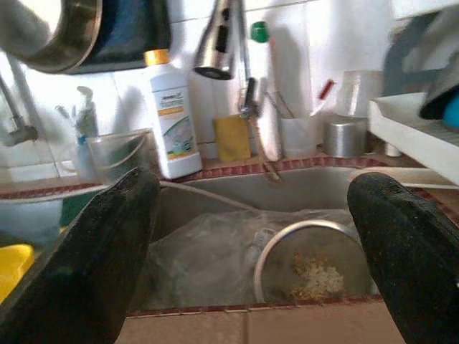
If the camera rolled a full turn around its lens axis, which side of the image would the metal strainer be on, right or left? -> Right
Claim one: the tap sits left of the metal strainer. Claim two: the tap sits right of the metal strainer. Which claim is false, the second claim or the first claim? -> The second claim
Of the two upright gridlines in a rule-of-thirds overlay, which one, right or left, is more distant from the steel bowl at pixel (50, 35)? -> Right
